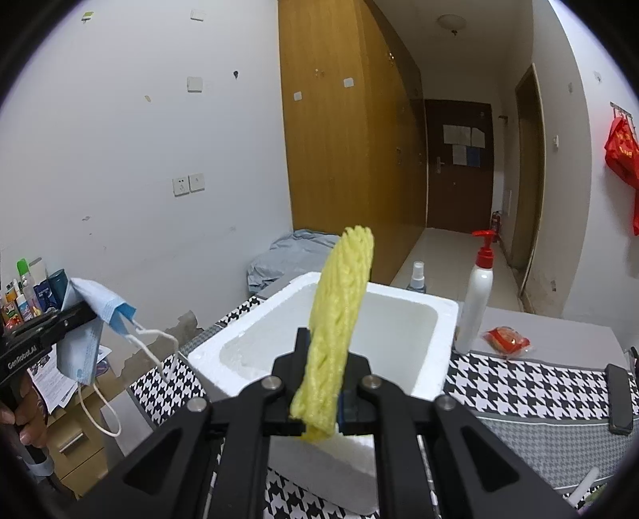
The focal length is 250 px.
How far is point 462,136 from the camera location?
2.715 m

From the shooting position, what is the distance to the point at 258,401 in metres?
0.068

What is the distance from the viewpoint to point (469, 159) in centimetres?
280.3

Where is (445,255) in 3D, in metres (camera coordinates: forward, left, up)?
(2.583, -1.453, 0.193)

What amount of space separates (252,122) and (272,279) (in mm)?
928

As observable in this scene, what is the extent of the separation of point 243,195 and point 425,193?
117.42 inches

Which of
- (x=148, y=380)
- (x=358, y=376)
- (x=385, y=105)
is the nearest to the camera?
(x=358, y=376)

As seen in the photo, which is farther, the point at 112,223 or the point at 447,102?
the point at 447,102

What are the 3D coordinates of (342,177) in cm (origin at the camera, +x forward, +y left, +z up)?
(138.9, -13.5, 56.8)

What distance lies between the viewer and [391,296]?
0.231 meters

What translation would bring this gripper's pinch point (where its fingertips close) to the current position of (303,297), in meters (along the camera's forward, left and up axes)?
(0.133, 0.019, 0.009)

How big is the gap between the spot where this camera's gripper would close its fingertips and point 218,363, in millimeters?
86

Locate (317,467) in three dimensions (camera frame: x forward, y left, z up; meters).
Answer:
(0.115, 0.001, -0.120)

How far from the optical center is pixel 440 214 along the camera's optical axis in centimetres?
339.8

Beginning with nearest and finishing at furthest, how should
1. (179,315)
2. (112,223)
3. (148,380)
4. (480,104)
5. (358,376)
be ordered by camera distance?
1. (358,376)
2. (148,380)
3. (112,223)
4. (179,315)
5. (480,104)

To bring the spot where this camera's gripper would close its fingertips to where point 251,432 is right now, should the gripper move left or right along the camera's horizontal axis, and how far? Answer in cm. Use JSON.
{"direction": "left", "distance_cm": 2.0}

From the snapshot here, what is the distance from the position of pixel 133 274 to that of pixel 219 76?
1091 millimetres

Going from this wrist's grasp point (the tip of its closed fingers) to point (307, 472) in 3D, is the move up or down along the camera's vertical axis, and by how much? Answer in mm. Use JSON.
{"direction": "down", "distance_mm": 107}

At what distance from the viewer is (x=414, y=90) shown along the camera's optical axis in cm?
219.1

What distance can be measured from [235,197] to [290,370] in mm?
1327

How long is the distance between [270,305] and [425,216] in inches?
149.11

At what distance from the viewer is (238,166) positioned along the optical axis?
1211 mm

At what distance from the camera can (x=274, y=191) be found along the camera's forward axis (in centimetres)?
150.5

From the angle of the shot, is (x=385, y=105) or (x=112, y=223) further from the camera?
(x=385, y=105)

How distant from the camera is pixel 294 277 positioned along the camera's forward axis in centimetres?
64.6

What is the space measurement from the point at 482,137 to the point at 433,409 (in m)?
3.914

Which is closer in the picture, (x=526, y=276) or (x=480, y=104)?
(x=526, y=276)
